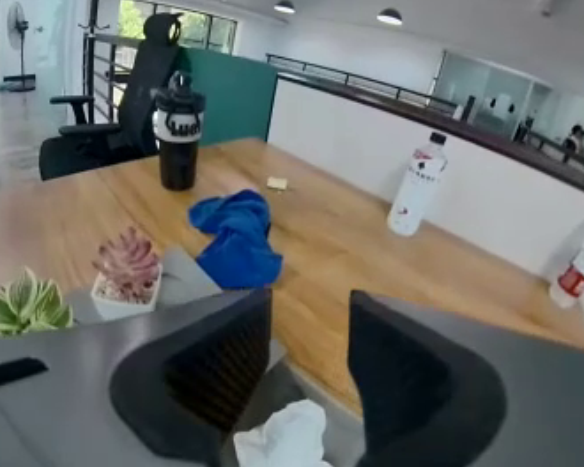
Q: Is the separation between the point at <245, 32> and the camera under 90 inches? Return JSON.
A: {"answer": false}
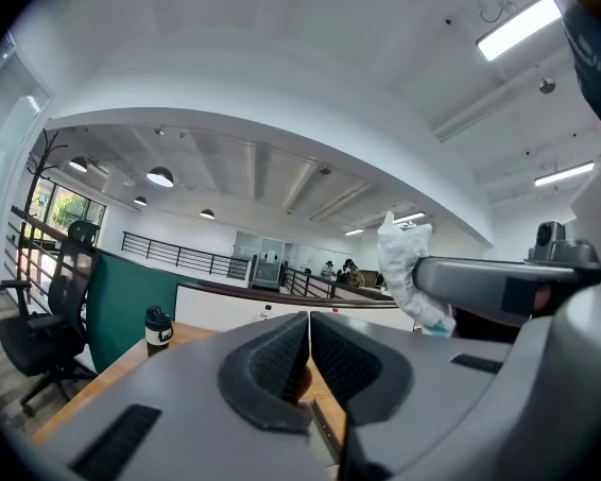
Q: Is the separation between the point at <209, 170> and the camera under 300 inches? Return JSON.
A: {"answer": true}
